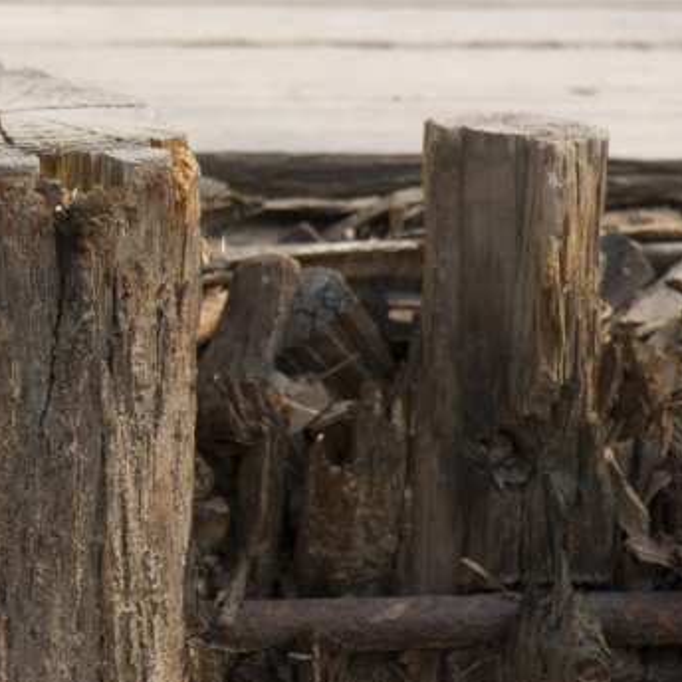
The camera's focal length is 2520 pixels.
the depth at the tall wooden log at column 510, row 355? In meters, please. Roughly 0.834 m.
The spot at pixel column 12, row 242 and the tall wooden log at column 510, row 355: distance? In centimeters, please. Looks like 18.8 cm.
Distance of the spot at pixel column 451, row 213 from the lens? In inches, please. Close to 32.7 in.
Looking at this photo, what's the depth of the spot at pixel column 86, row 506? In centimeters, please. Roughly 77.2 cm from the viewpoint.
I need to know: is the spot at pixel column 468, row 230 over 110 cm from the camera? nope
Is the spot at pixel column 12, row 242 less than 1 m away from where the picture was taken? yep
